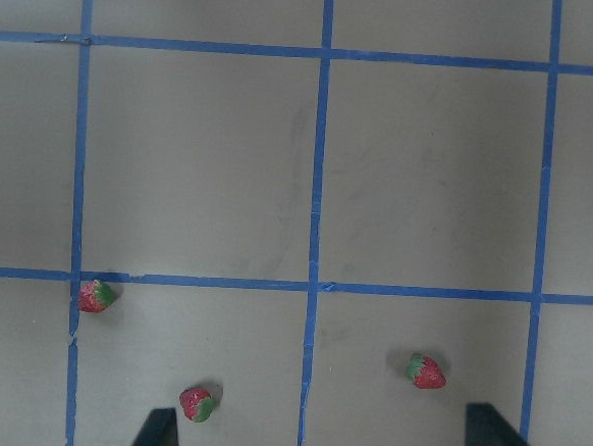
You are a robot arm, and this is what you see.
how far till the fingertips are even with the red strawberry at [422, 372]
Close to 30.1 cm.

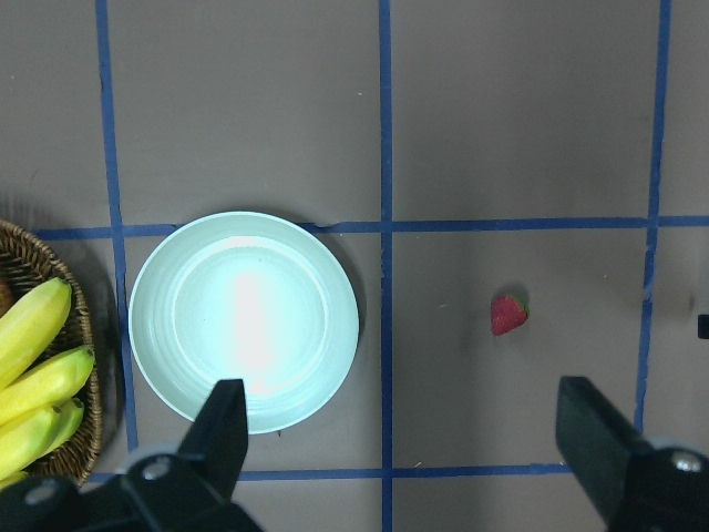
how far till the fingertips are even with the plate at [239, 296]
Close to 29.8 cm.

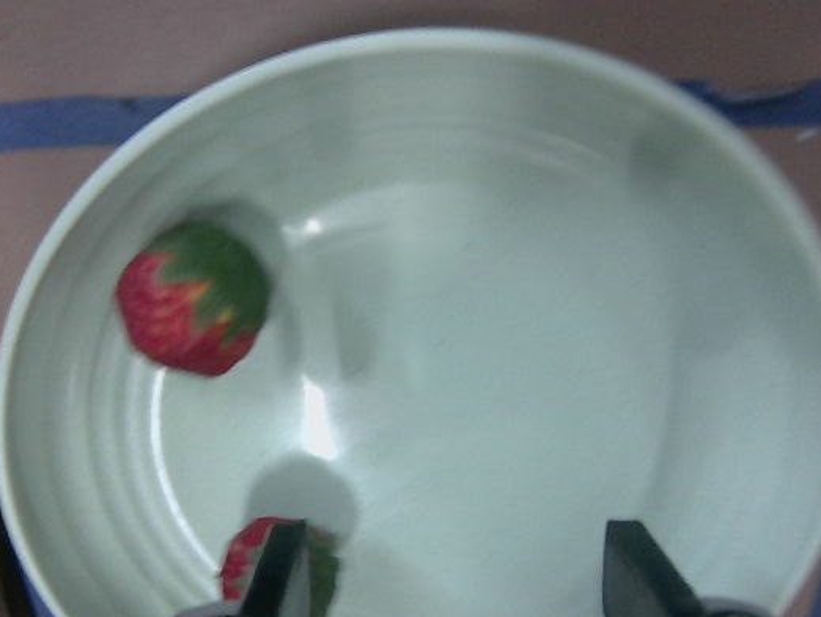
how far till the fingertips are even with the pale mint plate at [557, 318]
Close to 2.4 cm.

